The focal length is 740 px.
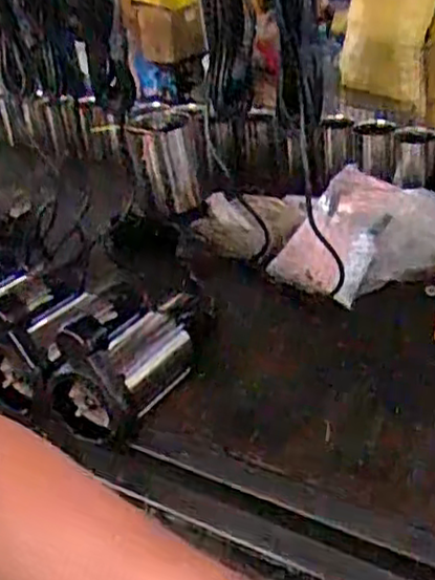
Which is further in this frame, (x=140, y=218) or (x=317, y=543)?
(x=140, y=218)

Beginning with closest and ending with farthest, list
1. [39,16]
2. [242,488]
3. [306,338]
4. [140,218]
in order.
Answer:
[242,488] → [39,16] → [306,338] → [140,218]

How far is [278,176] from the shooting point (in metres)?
1.43

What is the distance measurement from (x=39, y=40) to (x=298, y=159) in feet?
1.64

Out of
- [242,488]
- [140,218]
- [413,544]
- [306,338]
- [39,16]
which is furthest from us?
[140,218]

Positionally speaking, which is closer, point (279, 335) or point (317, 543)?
point (317, 543)

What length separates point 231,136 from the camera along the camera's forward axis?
1.49m

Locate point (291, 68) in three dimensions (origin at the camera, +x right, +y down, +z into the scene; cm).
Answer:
(9.3, -27.7, 91.0)

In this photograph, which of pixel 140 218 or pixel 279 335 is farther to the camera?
pixel 140 218

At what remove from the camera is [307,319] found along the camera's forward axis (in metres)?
1.19

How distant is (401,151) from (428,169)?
6.4cm

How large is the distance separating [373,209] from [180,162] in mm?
338

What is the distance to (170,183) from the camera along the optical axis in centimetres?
131.2

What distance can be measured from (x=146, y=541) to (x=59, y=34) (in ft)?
2.74

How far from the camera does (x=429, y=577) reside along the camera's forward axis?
28.64 inches

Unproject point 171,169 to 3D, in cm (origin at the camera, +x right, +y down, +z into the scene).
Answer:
(-8.0, -21.1, 129.1)

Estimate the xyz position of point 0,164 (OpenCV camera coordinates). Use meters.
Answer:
(-0.529, -0.308, 1.831)

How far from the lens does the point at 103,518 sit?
47.8 cm

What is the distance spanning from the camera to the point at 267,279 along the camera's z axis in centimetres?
121.5

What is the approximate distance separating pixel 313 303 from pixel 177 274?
0.29m

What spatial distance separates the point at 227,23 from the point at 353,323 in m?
0.49

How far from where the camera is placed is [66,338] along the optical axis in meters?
0.86

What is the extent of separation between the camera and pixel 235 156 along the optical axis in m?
1.52
